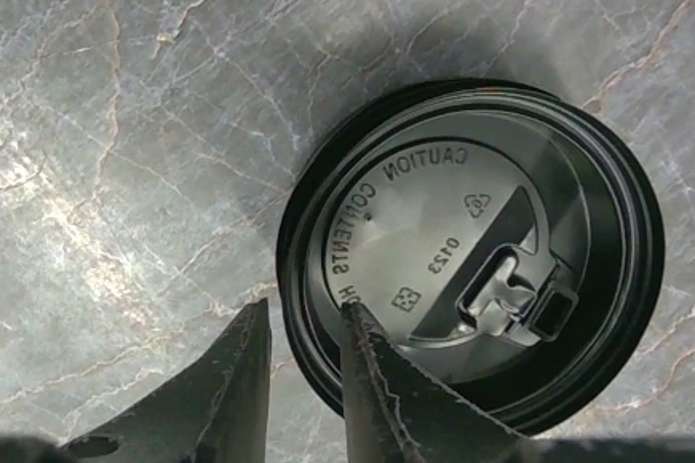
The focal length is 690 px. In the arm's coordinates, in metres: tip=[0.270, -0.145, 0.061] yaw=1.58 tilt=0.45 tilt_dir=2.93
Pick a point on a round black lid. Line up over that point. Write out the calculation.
Round black lid: pixel (476, 254)
Going straight down, the gripper lands at: (295, 268)
Error right in the image ≈ 0.047 m
Error up in the image ≈ 0.000 m
Image right, in the arm's axes = (cos(yaw), sin(yaw)) = (cos(1.58), sin(1.58)) = (-0.009, 1.000)
Image up, in the arm's axes = (-sin(yaw), cos(yaw)) = (-1.000, -0.009)
Move = error right · image right + error up · image up = 0.047 · (-0.009, 1.000) + 0.000 · (-1.000, -0.009) = (0.000, 0.047) m
New position = tip + move = (0.270, -0.145) + (0.000, 0.047) = (0.270, -0.098) m
Distance to move = √(0.000² + 0.047²) = 0.047 m
Already lined up (within 0.02 m)? 0.047 ≥ 0.02, so no
